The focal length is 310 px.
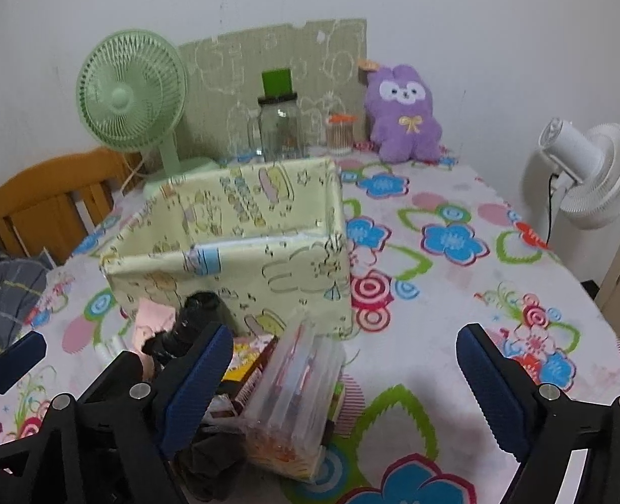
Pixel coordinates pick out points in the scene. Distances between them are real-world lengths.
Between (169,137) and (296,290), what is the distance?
48.8cm

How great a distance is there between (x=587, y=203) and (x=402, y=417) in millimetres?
672

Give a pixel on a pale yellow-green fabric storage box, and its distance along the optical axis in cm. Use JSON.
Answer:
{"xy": [246, 244], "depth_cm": 20.1}

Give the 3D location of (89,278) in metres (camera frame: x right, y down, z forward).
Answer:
(-0.323, 0.041, 0.368)

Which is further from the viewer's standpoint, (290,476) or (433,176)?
(433,176)

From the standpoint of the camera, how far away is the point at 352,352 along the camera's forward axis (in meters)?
0.240

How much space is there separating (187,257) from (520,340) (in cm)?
27.1

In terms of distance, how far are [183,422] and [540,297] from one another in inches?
12.25

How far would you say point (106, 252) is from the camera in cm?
21.7

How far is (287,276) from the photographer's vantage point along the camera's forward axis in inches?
8.37

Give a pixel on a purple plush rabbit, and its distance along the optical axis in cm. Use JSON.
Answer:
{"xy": [405, 119], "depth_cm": 51.0}

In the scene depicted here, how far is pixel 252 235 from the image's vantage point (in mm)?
366

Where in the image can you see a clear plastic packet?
(297,396)

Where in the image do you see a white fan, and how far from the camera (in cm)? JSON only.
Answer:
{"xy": [589, 174], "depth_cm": 48.0}

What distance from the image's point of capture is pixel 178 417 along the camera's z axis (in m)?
0.070

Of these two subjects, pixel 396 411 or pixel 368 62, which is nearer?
pixel 396 411

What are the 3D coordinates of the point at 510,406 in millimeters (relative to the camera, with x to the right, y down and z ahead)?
(51, 42, 62)

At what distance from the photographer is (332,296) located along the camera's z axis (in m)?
0.225

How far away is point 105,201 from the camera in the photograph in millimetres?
715

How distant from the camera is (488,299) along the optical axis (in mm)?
256

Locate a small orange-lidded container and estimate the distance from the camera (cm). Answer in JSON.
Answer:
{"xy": [342, 131], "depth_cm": 57.4}

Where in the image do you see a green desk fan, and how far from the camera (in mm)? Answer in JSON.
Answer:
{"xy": [133, 98], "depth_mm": 393}
